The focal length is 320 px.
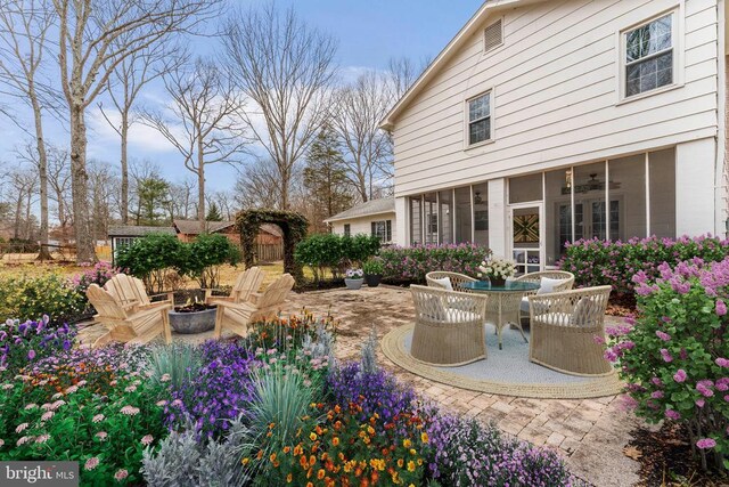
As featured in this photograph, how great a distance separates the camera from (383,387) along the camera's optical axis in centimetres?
225

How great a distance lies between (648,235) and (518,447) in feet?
20.3

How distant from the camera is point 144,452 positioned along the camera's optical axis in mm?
1427

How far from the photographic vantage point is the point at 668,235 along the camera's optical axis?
5.91m

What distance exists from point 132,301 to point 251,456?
4410mm

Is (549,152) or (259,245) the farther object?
(259,245)

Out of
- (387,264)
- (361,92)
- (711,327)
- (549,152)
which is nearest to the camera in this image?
(711,327)

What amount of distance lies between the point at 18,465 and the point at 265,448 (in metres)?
1.17

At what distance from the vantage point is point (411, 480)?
1.53 m

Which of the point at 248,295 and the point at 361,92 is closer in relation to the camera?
the point at 248,295

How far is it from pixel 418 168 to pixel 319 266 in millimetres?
4578

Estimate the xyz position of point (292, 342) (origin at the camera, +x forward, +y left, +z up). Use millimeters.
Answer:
(3379, 768, -1052)

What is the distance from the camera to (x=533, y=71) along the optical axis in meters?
7.59

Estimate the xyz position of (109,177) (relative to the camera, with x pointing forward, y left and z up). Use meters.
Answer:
(27.91, 22.33, 5.79)

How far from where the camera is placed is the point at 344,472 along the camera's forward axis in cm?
148

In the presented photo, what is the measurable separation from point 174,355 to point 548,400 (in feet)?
10.5

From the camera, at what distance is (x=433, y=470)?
168cm

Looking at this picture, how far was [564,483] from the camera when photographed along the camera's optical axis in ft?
5.31

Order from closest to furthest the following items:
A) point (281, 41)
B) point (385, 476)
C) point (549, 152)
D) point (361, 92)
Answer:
1. point (385, 476)
2. point (549, 152)
3. point (281, 41)
4. point (361, 92)

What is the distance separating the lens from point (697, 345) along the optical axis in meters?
1.66

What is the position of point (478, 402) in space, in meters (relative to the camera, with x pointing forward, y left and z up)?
(2.88, -1.04, -1.43)

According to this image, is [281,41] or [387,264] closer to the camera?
[387,264]

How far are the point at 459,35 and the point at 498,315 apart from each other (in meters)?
8.17
